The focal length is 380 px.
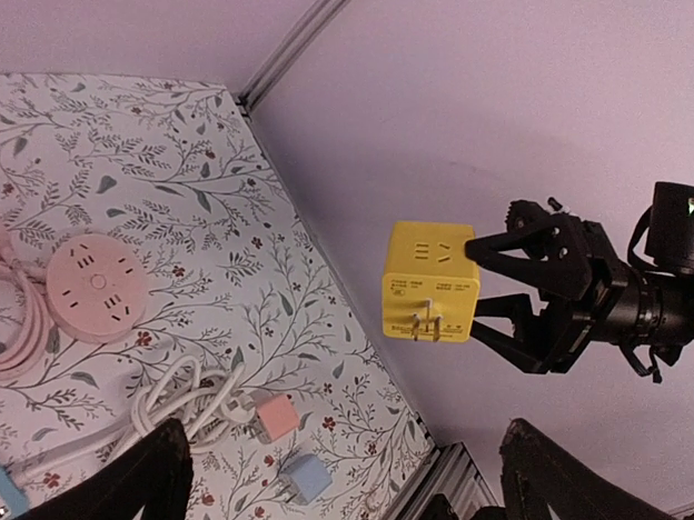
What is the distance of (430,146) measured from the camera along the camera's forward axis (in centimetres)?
51.0

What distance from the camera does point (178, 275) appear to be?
38.7cm

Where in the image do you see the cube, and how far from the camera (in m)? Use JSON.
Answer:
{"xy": [430, 282], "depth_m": 0.224}

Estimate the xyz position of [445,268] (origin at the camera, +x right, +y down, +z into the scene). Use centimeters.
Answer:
(6.0, 0.5, 22.4)

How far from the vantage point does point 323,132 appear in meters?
0.606

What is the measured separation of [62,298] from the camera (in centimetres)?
26.0

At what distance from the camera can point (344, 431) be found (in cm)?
43.9

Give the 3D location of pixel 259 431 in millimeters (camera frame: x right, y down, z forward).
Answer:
(-88, 175, 353)

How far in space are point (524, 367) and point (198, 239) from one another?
0.370 metres

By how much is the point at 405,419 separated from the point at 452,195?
33.1 cm

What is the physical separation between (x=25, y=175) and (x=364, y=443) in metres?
0.511

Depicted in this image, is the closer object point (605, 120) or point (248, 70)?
point (605, 120)

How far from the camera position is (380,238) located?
23.07 inches

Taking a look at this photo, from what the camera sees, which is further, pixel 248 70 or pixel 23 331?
pixel 248 70

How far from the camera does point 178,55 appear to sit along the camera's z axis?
0.480m

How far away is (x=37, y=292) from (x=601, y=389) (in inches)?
26.89

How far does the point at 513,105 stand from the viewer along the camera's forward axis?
0.431 m

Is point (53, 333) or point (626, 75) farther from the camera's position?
point (626, 75)
